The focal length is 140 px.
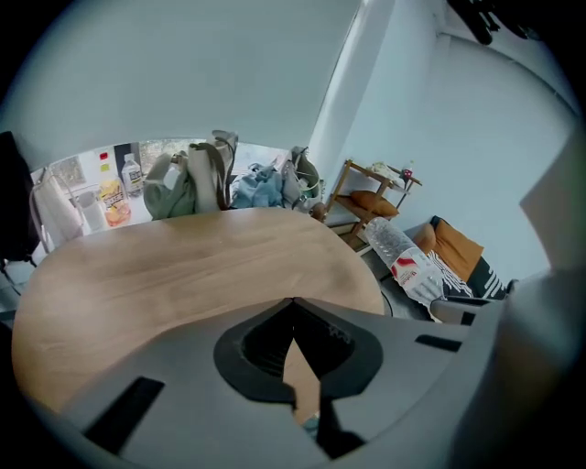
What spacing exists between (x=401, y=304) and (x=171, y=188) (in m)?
1.499

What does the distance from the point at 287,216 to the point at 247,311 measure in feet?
1.334

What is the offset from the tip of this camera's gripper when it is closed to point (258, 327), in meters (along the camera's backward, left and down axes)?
(0.043, 0.026, -0.001)

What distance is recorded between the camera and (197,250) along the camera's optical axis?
26.9 cm

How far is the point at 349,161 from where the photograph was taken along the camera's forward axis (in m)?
0.663

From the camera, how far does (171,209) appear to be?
1.064 ft

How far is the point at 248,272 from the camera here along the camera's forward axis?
10.63 inches

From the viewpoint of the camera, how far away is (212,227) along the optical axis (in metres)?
0.334

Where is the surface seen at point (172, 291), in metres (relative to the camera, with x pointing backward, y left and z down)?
(-0.187, 0.205, 0.102)

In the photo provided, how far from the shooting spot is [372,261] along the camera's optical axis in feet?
3.898

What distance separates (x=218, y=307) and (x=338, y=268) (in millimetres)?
291

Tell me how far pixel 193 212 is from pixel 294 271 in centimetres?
37.0

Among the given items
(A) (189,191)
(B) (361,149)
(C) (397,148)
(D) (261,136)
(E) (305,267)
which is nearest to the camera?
(E) (305,267)

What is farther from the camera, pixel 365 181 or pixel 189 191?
pixel 365 181

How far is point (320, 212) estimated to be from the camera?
2.097 feet

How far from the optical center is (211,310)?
19.2cm

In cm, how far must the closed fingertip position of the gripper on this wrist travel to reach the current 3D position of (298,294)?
16.9

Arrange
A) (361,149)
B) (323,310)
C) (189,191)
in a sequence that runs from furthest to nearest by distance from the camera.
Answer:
1. (361,149)
2. (189,191)
3. (323,310)

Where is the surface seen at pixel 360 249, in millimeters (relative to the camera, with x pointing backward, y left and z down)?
(-979, -528, 127)

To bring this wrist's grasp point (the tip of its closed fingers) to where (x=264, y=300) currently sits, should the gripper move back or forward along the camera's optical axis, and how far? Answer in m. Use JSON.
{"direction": "forward", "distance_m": 0.125}

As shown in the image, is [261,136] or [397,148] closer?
[261,136]

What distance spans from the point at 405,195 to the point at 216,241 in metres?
1.337

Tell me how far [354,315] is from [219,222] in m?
0.378

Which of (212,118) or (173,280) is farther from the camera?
(212,118)

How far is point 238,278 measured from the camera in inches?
9.99

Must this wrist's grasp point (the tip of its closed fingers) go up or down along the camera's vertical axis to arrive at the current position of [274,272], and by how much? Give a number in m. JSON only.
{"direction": "down", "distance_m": 0.031}

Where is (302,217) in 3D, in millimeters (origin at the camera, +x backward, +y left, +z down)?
(-502, -44, -56)
